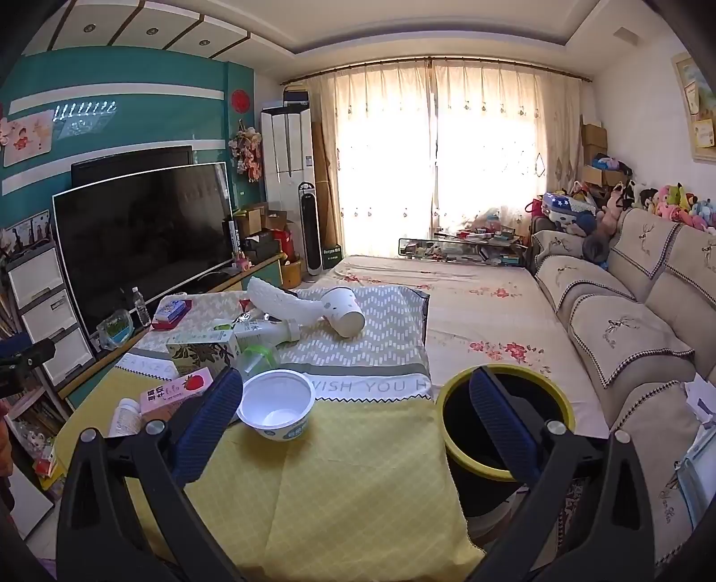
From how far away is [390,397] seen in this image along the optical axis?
35.9 centimetres

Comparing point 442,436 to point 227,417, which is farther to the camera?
point 442,436

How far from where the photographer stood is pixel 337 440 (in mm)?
299

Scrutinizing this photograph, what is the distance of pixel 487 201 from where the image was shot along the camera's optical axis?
2.61 meters

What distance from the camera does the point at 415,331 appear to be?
1.632ft

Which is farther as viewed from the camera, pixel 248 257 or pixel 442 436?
pixel 248 257

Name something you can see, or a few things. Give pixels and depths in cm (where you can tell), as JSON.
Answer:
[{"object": "yellow-rimmed bin", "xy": [506, 381]}, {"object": "sofa", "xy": [627, 331]}, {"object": "tipped paper cup", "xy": [345, 314], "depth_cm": 48.2}, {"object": "white bowl", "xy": [276, 410], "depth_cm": 32.2}]

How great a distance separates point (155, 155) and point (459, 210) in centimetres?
293.0

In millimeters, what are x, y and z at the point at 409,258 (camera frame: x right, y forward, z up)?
(547, 2763, 360)

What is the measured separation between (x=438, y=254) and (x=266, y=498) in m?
2.71

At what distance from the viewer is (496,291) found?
190.1 centimetres

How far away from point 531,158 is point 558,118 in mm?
631

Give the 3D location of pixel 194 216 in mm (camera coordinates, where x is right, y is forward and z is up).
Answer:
(-1280, 1856, 610)

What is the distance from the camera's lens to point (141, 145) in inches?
53.81

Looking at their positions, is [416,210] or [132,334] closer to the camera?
[132,334]

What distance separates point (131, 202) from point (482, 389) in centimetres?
206.0

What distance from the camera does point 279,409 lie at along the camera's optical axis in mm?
323

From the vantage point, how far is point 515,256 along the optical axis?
93.24 inches
